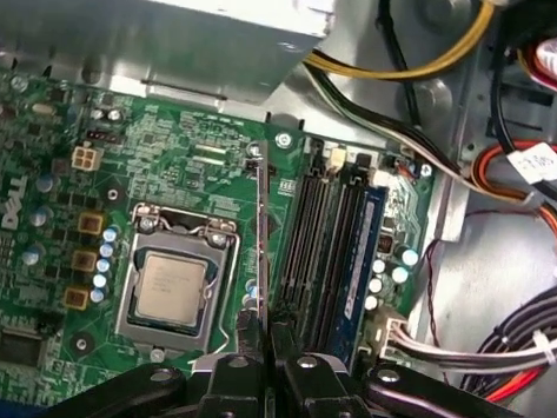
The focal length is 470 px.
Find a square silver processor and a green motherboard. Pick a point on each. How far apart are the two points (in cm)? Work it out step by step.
Square silver processor: pixel (172, 279), depth ≈ 22.4 cm
Green motherboard: pixel (97, 206), depth ≈ 23.0 cm
Offset across the image ≈ 5.1 cm
Depth offset = 23.0 - 22.4 = 0.6 cm
Total distance = √(offset across the image² + depth offset²) = √(5.1² + 0.6²) = 5.1 cm
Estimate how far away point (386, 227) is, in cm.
23.3
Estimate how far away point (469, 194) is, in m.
0.25
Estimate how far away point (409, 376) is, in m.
0.10
